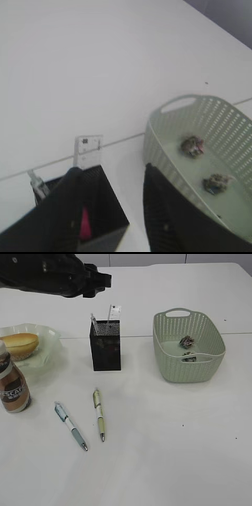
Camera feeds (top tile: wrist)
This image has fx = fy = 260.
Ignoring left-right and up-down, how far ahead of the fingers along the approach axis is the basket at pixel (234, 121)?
27.1 cm
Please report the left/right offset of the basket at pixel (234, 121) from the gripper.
right by 18.9 cm
